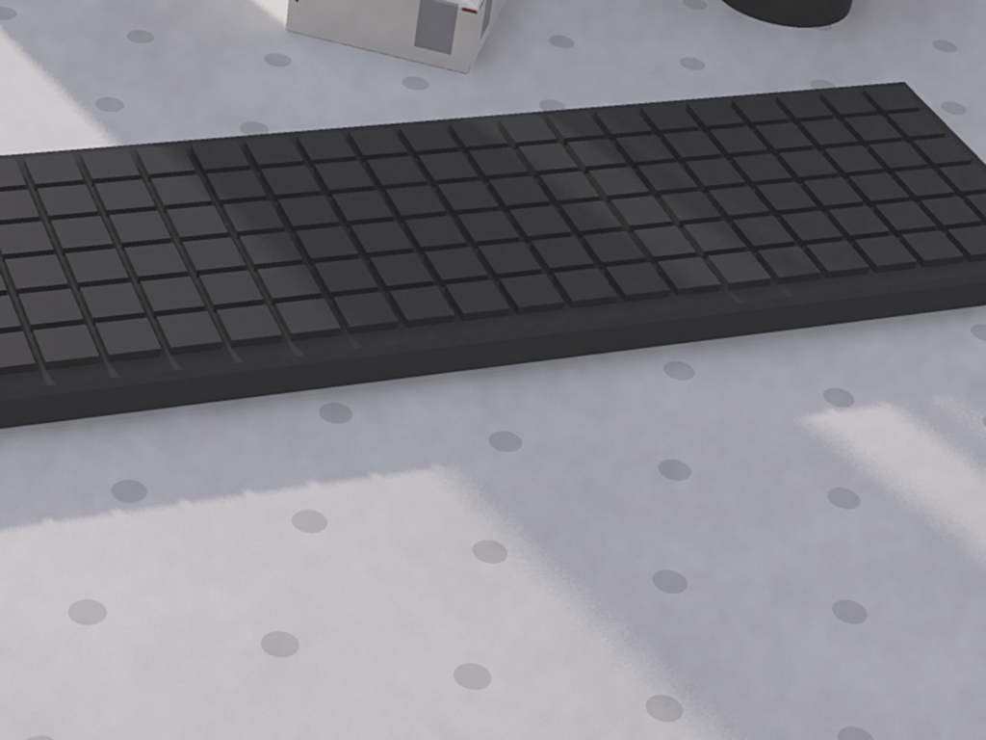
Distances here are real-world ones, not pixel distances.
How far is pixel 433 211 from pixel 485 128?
0.201 ft

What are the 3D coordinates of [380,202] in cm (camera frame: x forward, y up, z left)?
(79.0, 5.6, 3.7)

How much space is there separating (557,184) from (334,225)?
0.085m

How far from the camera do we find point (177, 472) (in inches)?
27.13

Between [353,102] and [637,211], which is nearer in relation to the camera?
[637,211]

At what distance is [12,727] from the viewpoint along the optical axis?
599 millimetres

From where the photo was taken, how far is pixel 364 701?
0.624 metres

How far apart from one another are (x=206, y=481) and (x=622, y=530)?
123 millimetres

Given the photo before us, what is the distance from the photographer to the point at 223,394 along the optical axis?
715 millimetres

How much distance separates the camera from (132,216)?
0.763 meters

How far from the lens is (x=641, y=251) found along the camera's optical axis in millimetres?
794

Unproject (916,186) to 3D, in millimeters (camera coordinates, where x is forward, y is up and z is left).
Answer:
(849, 66, -152)

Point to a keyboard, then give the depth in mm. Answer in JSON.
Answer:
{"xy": [471, 244], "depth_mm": 783}

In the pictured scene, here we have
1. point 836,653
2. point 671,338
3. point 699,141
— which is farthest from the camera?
point 699,141

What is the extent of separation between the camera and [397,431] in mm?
719

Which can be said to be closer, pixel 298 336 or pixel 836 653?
pixel 836 653

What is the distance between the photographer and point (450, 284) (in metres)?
0.757

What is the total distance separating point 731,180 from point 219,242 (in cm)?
19.0
